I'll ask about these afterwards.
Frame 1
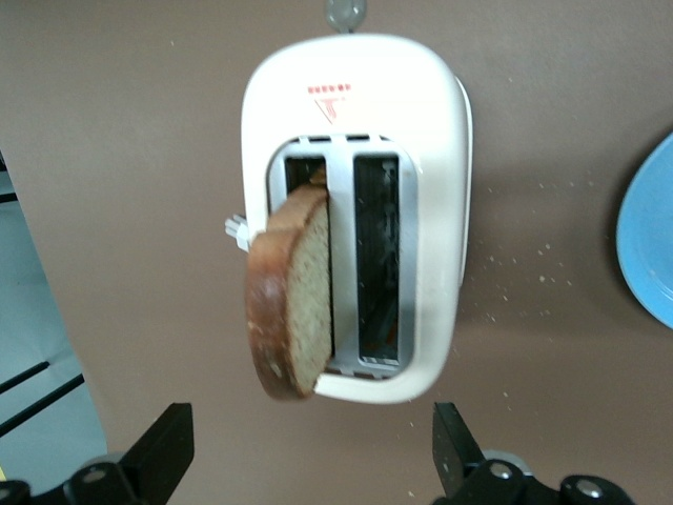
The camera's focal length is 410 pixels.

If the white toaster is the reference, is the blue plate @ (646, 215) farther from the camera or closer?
farther
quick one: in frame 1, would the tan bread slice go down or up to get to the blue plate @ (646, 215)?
up
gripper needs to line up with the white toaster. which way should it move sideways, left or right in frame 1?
right
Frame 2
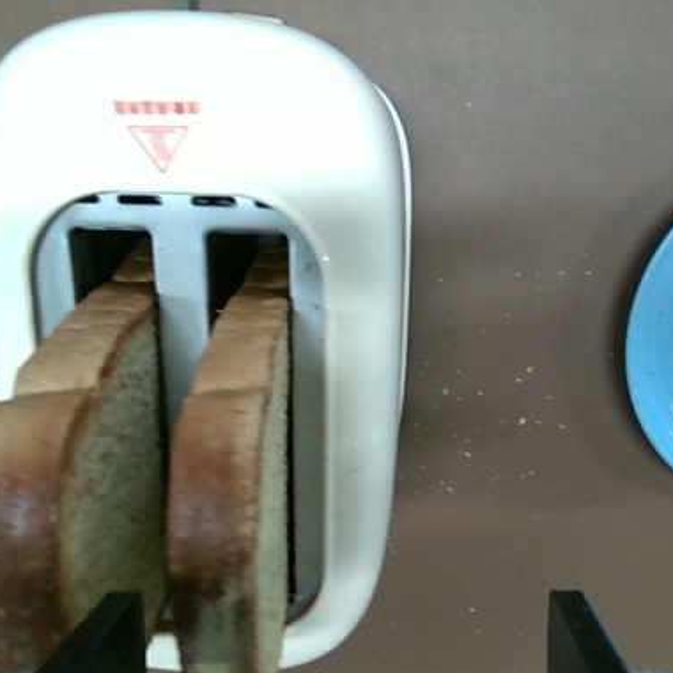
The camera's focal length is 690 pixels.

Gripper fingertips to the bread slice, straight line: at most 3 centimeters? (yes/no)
No
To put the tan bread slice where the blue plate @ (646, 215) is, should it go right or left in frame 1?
right
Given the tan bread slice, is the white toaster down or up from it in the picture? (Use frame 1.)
up
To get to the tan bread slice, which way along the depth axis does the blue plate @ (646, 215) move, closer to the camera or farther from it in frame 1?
closer
